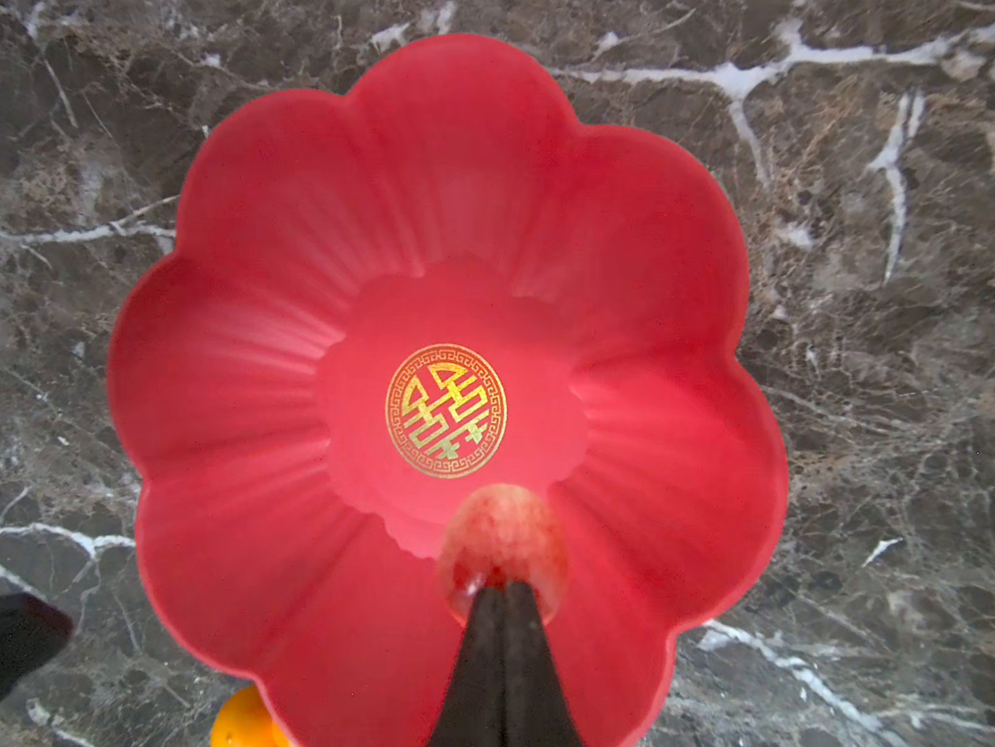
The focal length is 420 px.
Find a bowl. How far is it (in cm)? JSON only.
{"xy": [296, 226], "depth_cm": 18.4}
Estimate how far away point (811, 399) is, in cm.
17.9
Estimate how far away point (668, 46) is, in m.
0.184
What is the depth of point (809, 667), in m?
0.181
